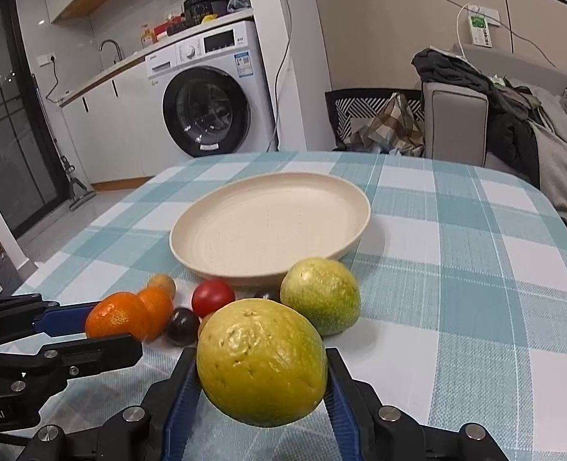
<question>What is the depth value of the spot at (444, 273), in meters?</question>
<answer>About 0.220 m.</answer>
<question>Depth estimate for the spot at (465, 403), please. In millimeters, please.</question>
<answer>About 126 mm.</answer>
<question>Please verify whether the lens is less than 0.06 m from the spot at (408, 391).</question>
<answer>No.</answer>
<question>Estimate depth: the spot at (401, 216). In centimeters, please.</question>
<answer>About 30.1 cm.</answer>
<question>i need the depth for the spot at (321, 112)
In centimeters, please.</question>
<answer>About 142.4 cm.</answer>
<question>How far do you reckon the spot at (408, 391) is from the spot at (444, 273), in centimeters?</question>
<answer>About 11.3 cm.</answer>
